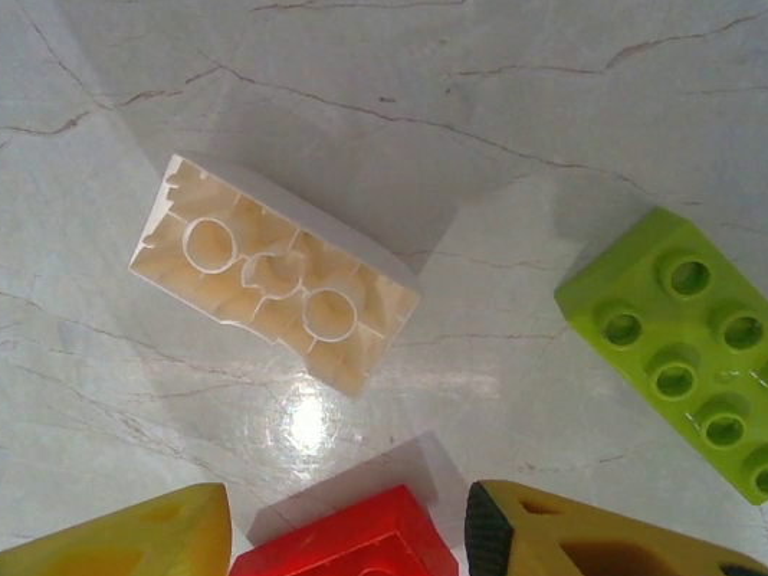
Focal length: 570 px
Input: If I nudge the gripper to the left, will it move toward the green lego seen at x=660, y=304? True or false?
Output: false
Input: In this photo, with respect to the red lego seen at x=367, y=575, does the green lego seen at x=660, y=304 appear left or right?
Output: right
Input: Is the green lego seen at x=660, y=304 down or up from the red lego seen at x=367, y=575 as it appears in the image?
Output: up
